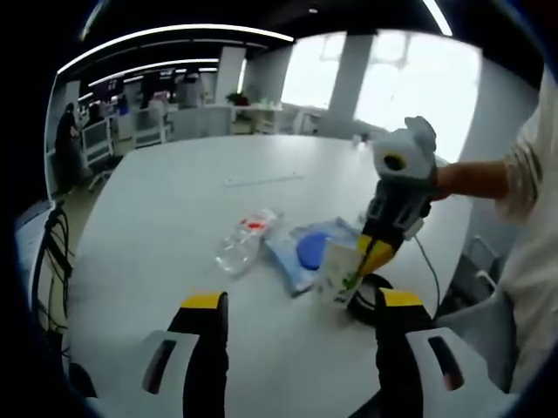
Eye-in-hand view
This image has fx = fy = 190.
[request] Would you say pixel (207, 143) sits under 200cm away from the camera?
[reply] Yes
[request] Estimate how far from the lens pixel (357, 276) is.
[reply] About 20.4cm
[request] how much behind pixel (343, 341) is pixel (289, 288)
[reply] About 6.5cm
